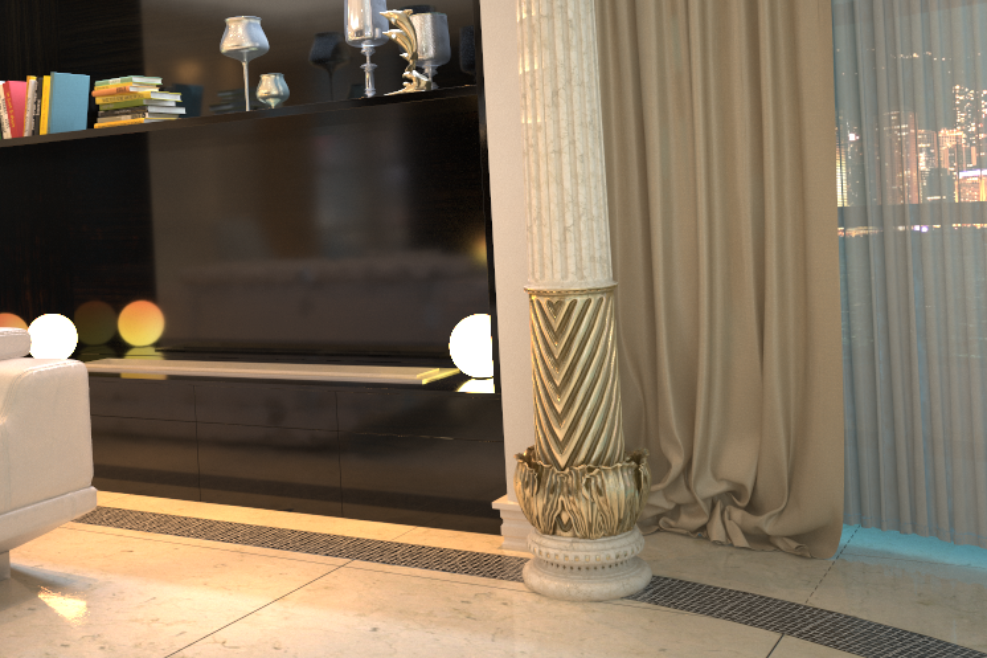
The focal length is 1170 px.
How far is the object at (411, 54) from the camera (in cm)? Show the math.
Endpoints: (404, 9), (411, 92)
True size ~ 28.0 cm
Size in pixels = sqrt((411 - 404)**2 + (92 - 9)**2) = 83 px
Depth = focal length * true size / size in pixels = 1170 * 28.0 / 83 = 394.7 cm
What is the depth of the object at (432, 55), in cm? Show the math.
Endpoints: (424, 12), (433, 89)
True size ~ 27.4 cm
Size in pixels = sqrt((433 - 424)**2 + (89 - 12)**2) = 78 px
Depth = focal length * true size / size in pixels = 1170 * 27.4 / 78 = 411.0 cm
